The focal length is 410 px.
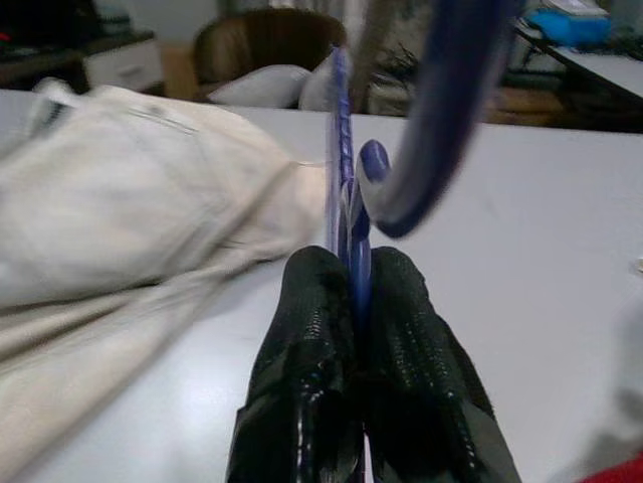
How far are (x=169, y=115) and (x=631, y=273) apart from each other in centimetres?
37.9

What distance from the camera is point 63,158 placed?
0.283 m

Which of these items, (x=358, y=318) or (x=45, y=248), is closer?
(x=358, y=318)

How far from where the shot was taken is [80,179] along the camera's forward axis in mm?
274

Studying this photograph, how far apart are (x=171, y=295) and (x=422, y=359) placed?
235 millimetres

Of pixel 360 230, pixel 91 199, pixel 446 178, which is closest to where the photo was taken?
pixel 446 178

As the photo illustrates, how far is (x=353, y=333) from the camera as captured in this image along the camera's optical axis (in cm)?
7.5

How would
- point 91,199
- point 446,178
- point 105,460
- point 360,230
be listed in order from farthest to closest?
point 91,199 → point 105,460 → point 360,230 → point 446,178

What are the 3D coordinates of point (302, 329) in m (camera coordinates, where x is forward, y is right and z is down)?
(0.066, -0.002, 0.014)

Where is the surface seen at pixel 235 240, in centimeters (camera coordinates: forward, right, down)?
(32.1, -6.4, 0.2)

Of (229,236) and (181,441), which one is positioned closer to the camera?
(181,441)

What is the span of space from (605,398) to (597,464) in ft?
0.143

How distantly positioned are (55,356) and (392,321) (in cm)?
22.1

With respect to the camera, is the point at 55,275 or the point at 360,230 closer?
the point at 360,230

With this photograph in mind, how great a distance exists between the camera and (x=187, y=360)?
236mm

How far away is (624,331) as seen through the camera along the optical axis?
267 mm

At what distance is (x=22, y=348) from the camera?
0.240 metres

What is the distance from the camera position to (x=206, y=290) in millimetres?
283

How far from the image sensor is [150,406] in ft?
0.695

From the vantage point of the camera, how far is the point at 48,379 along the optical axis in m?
0.209

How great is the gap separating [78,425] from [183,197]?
0.495 feet

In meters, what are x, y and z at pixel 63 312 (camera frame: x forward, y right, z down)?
(0.261, -0.160, 0.047)

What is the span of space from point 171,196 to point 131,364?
11.5 centimetres
